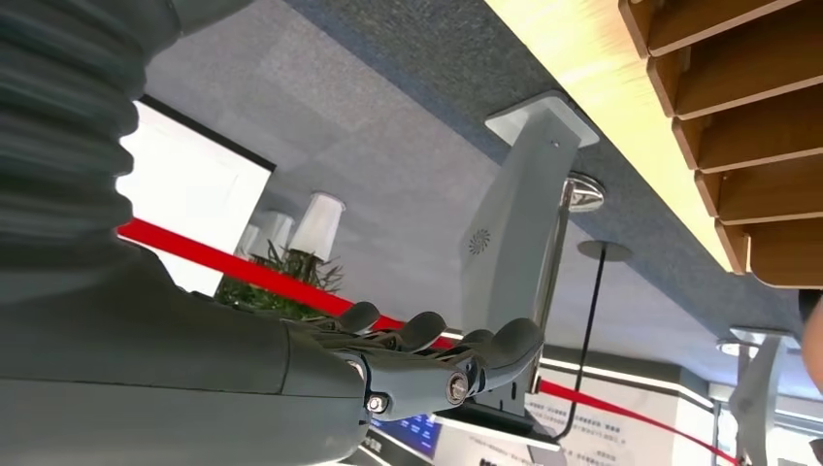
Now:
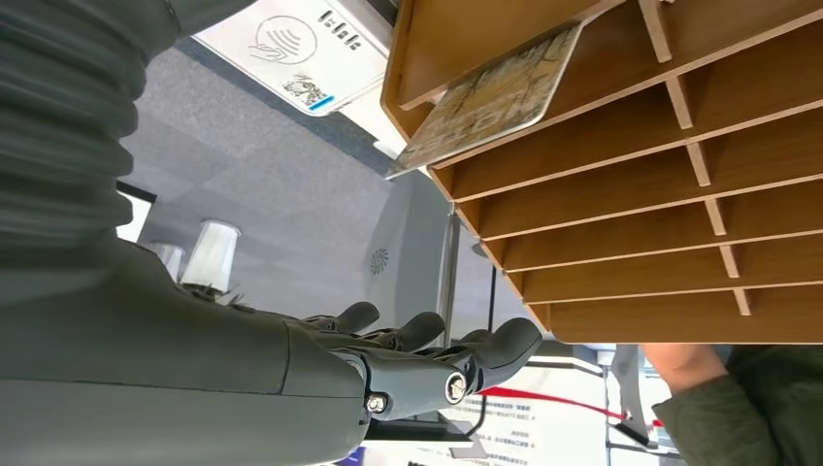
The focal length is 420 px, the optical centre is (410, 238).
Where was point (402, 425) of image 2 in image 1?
[486, 413]
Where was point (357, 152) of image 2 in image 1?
[467, 131]
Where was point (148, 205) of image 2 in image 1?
[268, 173]
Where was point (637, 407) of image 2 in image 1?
[759, 454]
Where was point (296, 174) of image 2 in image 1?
[403, 151]
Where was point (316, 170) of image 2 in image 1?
[424, 148]
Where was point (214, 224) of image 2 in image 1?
[323, 197]
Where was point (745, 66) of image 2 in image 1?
out of view
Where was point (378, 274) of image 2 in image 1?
[478, 254]
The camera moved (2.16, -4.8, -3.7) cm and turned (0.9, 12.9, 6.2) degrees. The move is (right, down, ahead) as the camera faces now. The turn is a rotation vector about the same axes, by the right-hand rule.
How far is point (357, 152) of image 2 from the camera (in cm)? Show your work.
In image 1: (467, 131)
Lens distortion: small
With the camera's turn undone = (467, 131) rotated by (-0.9, -12.9, -6.2) degrees = (361, 138)
Disparity in y = 138 - 152 = -14 px
Pixels from centre = 138 - 238 = -100 px
Depth = (focal length · move down - pixels from centre · move ahead) / disparity = (420 · (-4.8) - (-100) · (-3.7)) / (-14) = (-2016 - 370) / (-14) = -2386 / (-14) = 170.4 cm
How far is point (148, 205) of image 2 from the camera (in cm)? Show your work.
In image 1: (268, 173)
Lens distortion: small
With the camera's turn undone = (268, 173) rotated by (-0.9, -12.9, -6.2) degrees = (146, 196)
Disparity in y = 196 - 205 = -9 px, too small to triangulate
Depth ≈ 232.3 cm
